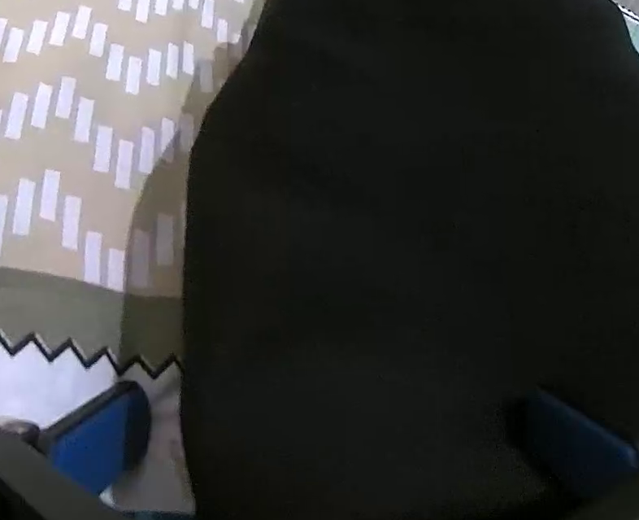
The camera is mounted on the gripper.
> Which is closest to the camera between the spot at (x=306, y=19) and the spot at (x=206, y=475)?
The nearer one is the spot at (x=206, y=475).
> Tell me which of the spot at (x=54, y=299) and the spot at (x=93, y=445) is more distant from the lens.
The spot at (x=54, y=299).
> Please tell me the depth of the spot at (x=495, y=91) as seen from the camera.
Its depth is about 16.2cm.
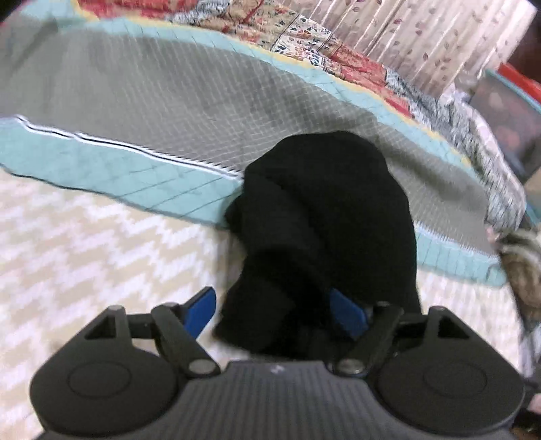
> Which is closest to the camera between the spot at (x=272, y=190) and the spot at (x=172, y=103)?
The nearer one is the spot at (x=272, y=190).
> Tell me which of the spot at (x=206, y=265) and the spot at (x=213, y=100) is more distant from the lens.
The spot at (x=213, y=100).
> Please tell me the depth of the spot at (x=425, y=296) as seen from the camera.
Its depth is about 29.1cm.
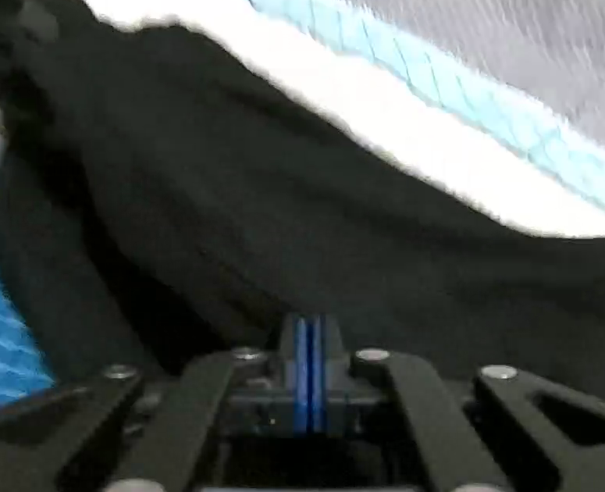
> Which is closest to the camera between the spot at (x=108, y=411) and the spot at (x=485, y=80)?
The nearer one is the spot at (x=108, y=411).
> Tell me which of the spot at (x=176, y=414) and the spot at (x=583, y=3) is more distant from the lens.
The spot at (x=583, y=3).
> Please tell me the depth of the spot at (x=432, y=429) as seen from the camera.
Its depth is about 7.3cm.
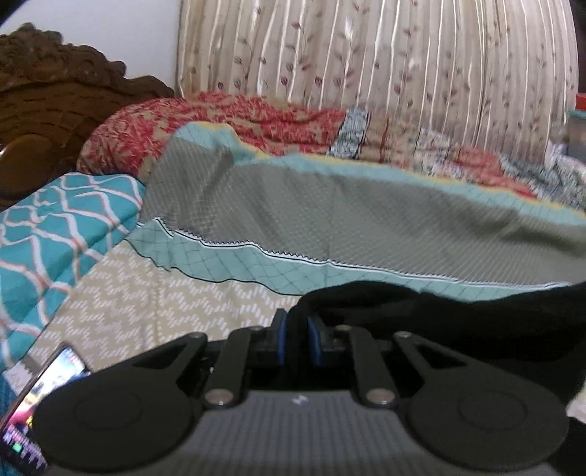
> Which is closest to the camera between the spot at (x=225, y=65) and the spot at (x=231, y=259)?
The nearer one is the spot at (x=231, y=259).
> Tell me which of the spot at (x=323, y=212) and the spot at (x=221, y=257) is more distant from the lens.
The spot at (x=323, y=212).
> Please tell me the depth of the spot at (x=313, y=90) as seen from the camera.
Its depth is about 101.7cm.
